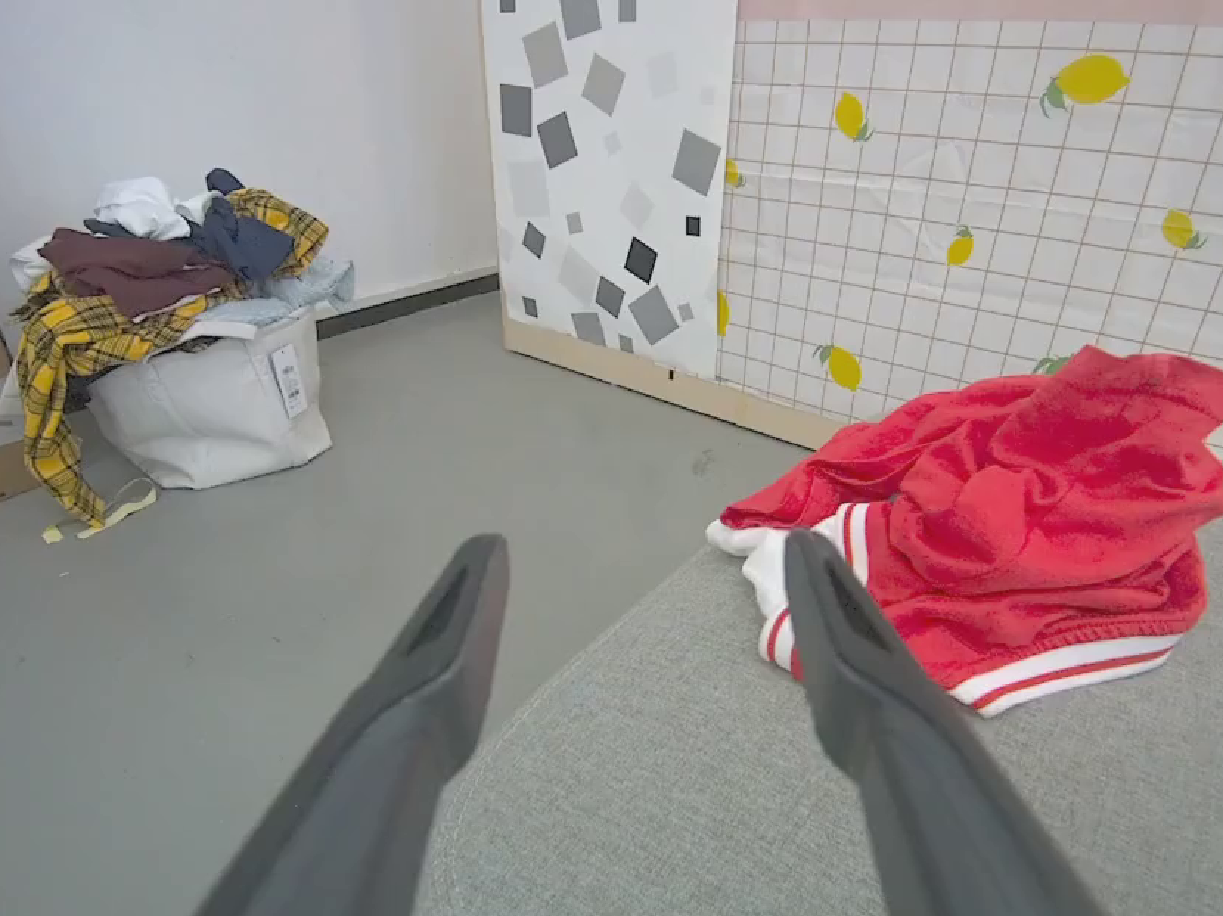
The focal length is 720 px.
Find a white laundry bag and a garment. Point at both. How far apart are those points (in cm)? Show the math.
White laundry bag: pixel (193, 382), depth ≈ 109.4 cm
Garment: pixel (1002, 518), depth ≈ 28.3 cm
Offset in the image plane ≈ 81.4 cm
Depth offset = 109.4 - 28.3 = 81.1 cm
Total distance = √(offset in the image plane² + depth offset²) = √(81.4² + 81.1²) = 114.9 cm
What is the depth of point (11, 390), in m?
1.11
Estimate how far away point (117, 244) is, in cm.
99.2
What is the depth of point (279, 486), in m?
1.23
